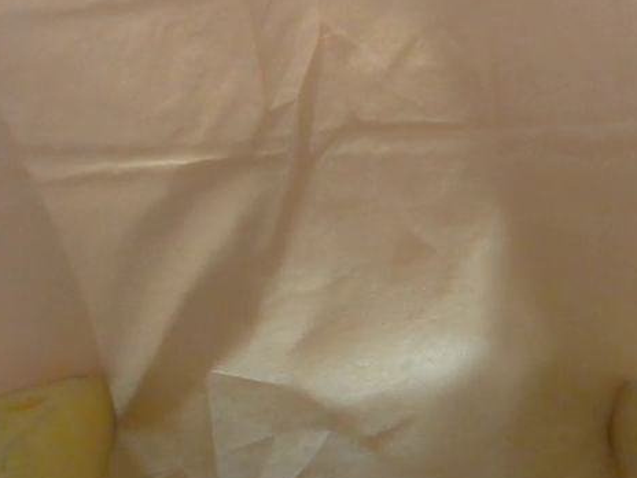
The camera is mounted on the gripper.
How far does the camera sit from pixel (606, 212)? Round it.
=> 0.08 meters.
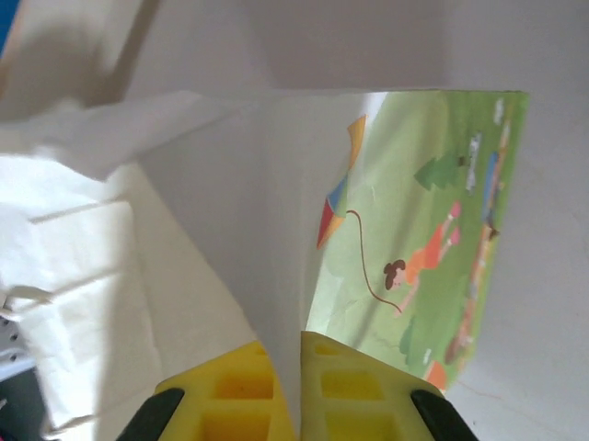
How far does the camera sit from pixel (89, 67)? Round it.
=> 0.56 meters.
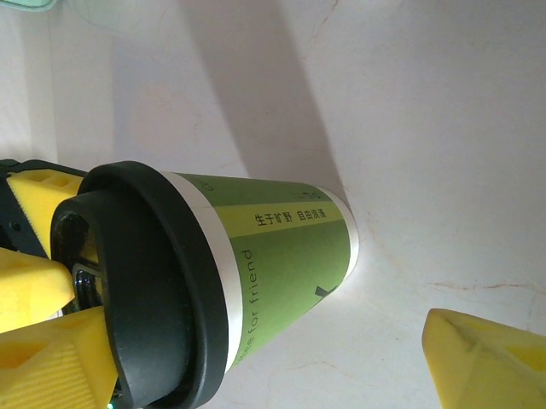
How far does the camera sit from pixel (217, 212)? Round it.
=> 0.11 meters.
